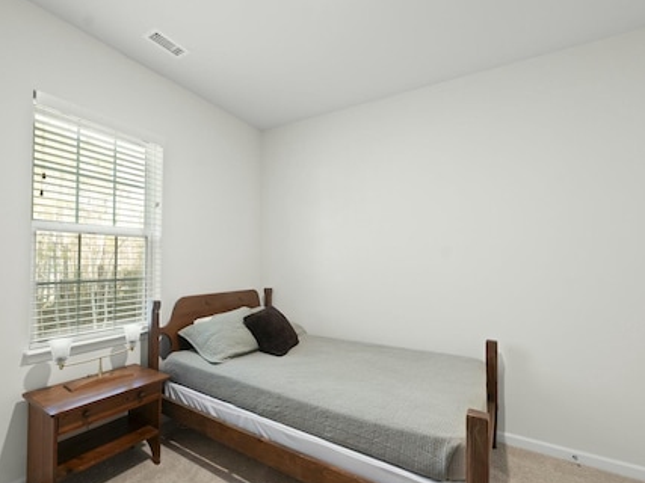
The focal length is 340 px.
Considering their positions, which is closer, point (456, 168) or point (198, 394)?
point (198, 394)

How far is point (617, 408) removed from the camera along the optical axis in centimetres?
253

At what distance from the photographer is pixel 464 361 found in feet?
8.73

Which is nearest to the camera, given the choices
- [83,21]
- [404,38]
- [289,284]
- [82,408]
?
[82,408]

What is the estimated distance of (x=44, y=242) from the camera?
175 cm

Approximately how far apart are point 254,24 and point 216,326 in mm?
2110

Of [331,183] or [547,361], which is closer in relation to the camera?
[547,361]

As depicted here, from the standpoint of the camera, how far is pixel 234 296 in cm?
322

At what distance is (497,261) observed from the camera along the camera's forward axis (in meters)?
2.84

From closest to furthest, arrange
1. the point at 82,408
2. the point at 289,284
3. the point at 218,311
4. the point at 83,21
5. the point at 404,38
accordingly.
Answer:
the point at 82,408 → the point at 83,21 → the point at 404,38 → the point at 218,311 → the point at 289,284

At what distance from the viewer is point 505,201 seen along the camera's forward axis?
2855 millimetres

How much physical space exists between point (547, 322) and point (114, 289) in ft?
10.2

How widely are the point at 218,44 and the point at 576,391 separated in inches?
134

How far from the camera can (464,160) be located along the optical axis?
299 cm

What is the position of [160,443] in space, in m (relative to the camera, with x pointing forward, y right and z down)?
(2.17, -1.18, 1.46)

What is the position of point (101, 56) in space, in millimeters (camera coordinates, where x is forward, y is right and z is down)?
(2107, -1529, -1267)

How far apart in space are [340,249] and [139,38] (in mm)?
2359

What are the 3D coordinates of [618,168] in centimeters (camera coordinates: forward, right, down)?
(260, 182, -45)

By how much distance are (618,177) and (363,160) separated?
1.71 meters

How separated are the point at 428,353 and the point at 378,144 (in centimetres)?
186

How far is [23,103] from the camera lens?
5.44 ft

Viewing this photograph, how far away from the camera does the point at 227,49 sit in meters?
2.35

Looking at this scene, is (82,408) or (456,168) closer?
(82,408)
